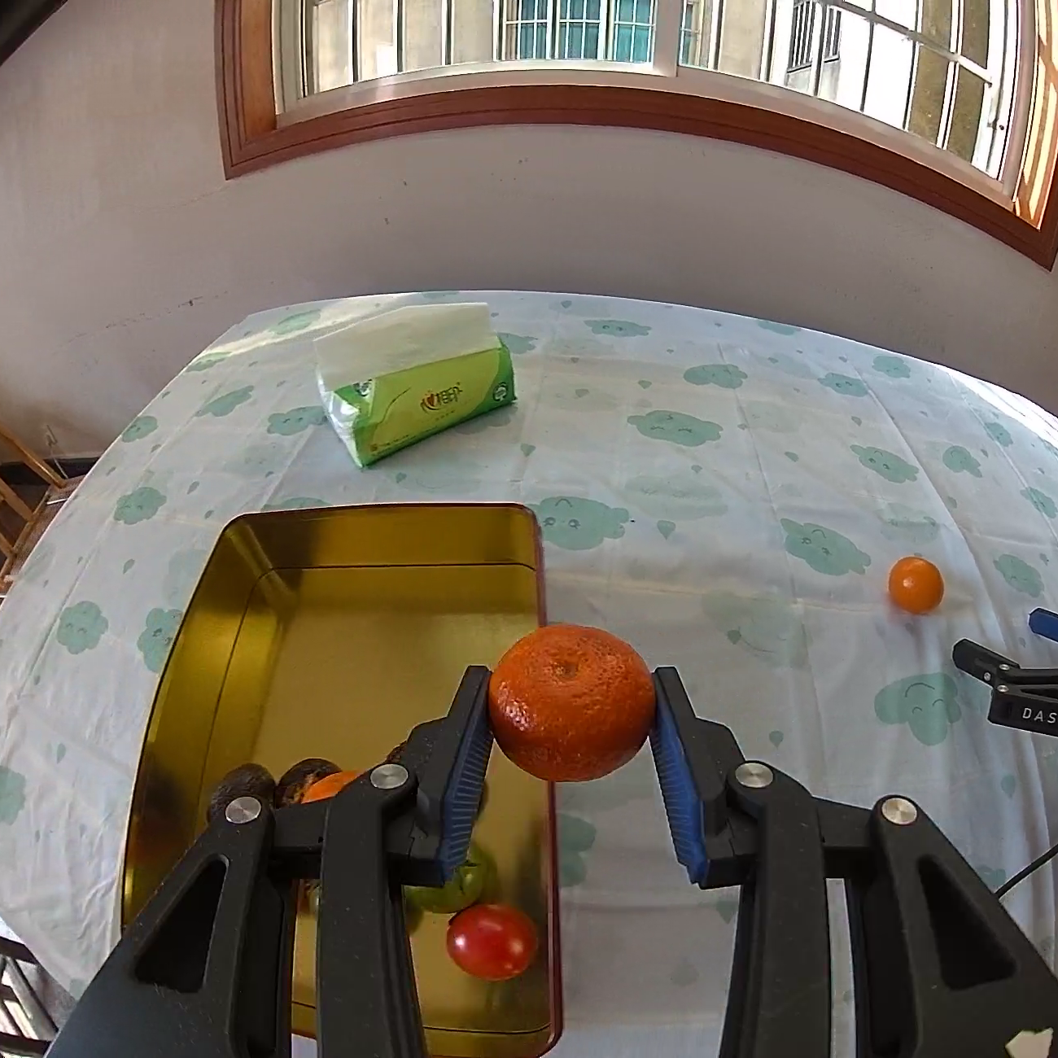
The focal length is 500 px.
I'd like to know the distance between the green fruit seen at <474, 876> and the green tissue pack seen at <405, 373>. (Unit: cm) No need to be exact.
approximately 30 cm
